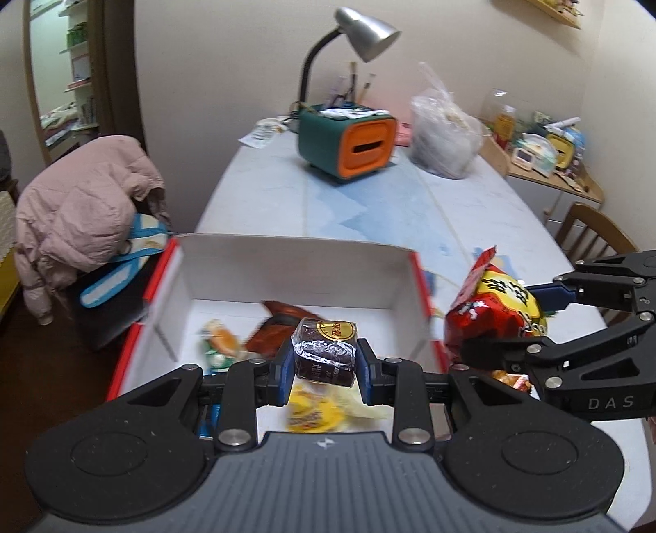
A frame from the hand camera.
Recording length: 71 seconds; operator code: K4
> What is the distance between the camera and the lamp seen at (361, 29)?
588 millimeters
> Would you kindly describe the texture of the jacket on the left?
The pale pink jacket has a puffy, quilted texture.
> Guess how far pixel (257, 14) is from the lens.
718 millimeters
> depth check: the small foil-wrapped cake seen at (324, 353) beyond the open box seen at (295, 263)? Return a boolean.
False
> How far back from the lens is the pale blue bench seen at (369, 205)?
597 millimeters
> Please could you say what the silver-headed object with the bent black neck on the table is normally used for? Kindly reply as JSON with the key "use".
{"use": "lighting up a desk or table"}
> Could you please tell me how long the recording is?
71 seconds
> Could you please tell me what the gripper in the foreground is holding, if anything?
It is holding a small snack in a dark brown, shiny wrapper with a gold label.
